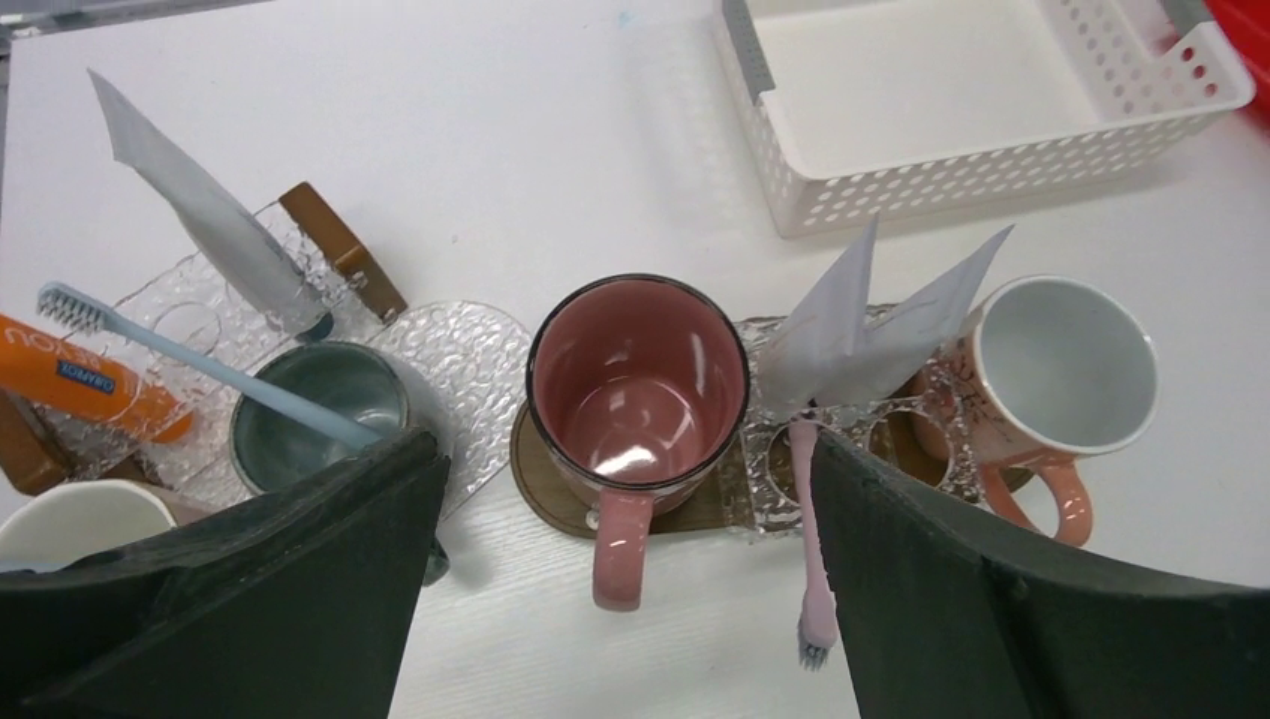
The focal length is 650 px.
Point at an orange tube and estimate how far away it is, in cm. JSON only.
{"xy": [83, 387], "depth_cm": 29.4}
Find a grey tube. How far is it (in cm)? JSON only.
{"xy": [210, 225], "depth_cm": 27.3}
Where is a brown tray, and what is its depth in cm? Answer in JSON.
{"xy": [542, 502], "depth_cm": 35.0}
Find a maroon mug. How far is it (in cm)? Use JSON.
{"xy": [637, 375], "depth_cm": 35.8}
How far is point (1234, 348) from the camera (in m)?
0.422
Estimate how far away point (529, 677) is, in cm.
34.5
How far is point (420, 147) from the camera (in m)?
0.451
